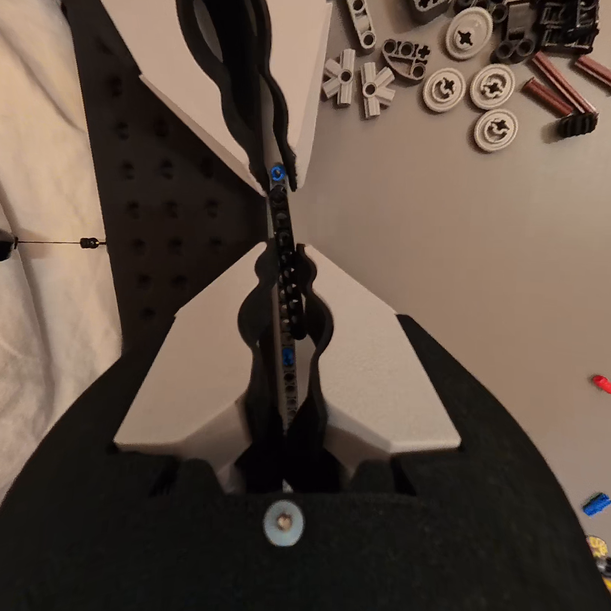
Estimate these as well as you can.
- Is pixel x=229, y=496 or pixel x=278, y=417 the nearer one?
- It looks like pixel x=229, y=496 is nearer.
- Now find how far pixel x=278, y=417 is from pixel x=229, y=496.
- Looks like 0.049 m.
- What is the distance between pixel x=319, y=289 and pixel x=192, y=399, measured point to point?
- Approximately 0.050 m.
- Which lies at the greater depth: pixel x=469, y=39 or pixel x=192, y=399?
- It would be pixel x=469, y=39.
